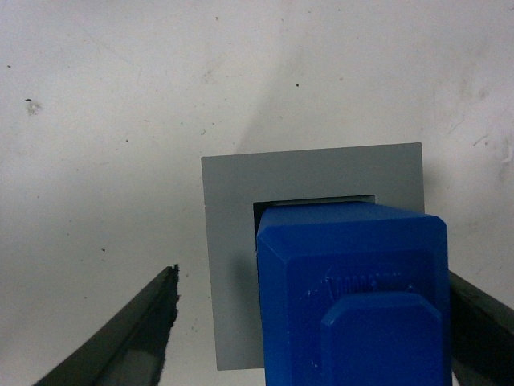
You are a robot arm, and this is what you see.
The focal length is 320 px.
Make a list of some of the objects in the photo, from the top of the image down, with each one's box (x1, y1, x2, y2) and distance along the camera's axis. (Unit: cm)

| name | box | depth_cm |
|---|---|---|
| gray square plate | [202, 143, 424, 370] | 13.1 |
| blue plastic block | [257, 203, 451, 386] | 6.5 |

